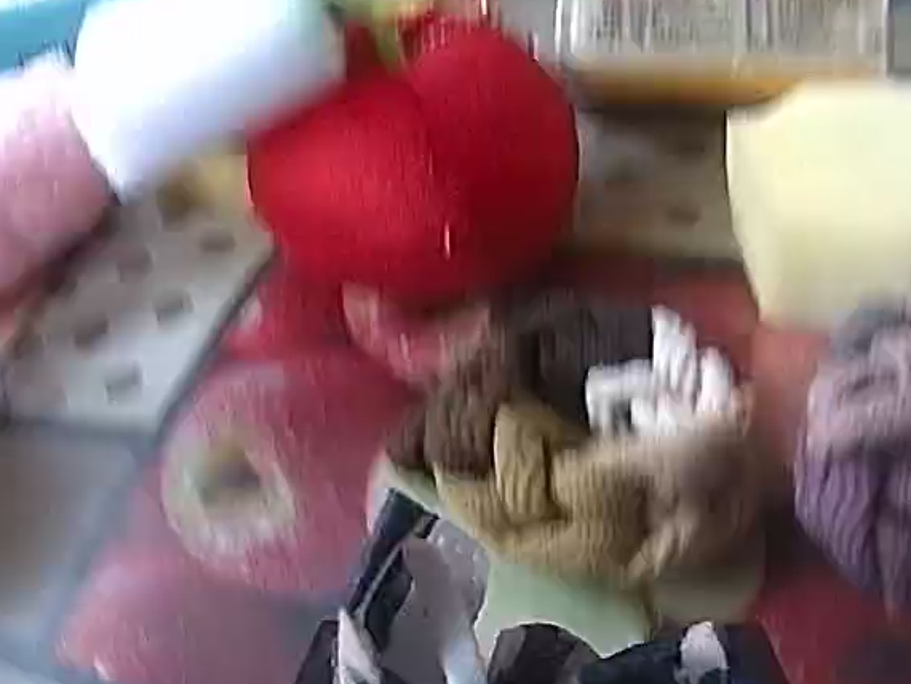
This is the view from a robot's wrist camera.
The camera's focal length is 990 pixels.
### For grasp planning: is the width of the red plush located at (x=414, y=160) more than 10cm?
No.

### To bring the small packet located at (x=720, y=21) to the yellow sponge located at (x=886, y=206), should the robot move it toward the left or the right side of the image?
right

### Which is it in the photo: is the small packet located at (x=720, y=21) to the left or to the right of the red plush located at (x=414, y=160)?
right

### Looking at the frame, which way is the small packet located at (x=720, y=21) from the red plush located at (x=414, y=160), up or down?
up

